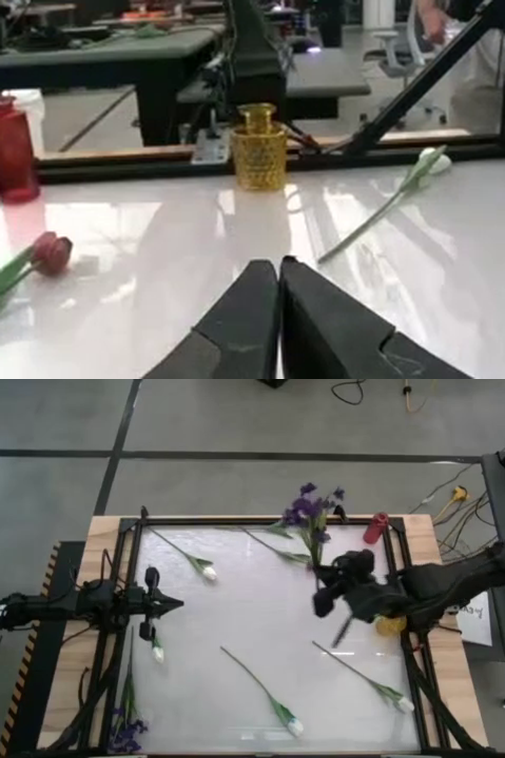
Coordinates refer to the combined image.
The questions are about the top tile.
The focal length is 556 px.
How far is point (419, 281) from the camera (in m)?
0.470
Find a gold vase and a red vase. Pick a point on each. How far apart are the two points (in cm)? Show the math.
Gold vase: pixel (259, 146), depth ~ 58.6 cm
Red vase: pixel (10, 146), depth ~ 68.5 cm
Gap across the image ~ 30.2 cm
Depth gap = 68.5 - 58.6 = 9.9 cm
Straight-line distance = sqrt(gap across the image**2 + depth gap**2) = sqrt(30.2**2 + 9.9**2) = 31.8 cm
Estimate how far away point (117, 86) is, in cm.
103.5
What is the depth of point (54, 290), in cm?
49.3
